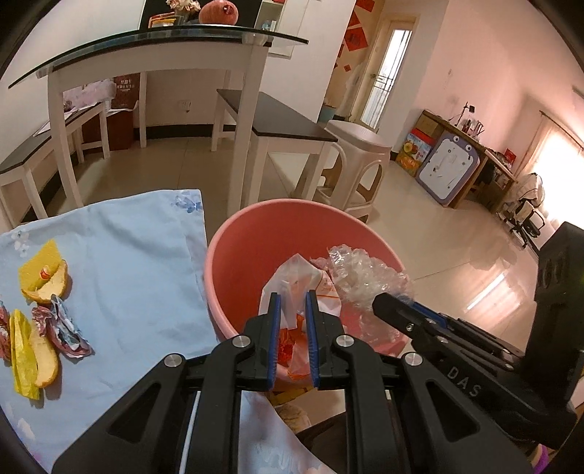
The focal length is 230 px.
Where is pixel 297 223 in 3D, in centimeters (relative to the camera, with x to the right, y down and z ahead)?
(0.6, -2.2, 29.1)

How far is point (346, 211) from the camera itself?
1.018m

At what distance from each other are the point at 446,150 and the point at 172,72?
2504 mm

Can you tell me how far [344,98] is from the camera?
2746 millimetres

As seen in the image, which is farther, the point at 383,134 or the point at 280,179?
the point at 383,134

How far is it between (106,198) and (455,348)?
136.9 centimetres

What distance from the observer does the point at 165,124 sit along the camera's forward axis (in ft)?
4.483

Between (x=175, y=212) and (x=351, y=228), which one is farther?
(x=351, y=228)

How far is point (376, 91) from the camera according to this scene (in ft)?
8.193

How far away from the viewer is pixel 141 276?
190 millimetres

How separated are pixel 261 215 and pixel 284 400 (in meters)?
0.301

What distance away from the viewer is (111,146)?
1126mm

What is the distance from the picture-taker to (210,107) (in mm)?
1418

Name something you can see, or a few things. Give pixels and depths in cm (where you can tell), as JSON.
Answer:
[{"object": "pink bucket", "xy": [255, 237], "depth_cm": 26.4}, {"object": "crumpled foil wrapper", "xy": [61, 328]}, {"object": "glass-topped white table", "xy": [164, 47]}, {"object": "beige plastic stool", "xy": [358, 164], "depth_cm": 85.7}, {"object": "light blue cloth", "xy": [138, 274], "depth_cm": 19.1}]

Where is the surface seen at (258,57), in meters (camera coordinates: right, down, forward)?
(-0.082, -0.446, 0.411)

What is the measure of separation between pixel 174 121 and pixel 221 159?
59.0cm

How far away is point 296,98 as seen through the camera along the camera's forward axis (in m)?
1.566

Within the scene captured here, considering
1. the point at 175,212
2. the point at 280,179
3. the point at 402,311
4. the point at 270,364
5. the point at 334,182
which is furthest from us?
the point at 280,179
